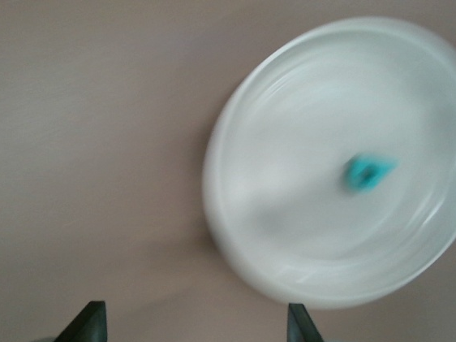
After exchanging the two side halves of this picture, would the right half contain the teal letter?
no

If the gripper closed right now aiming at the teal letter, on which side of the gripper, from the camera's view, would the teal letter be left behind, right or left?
right

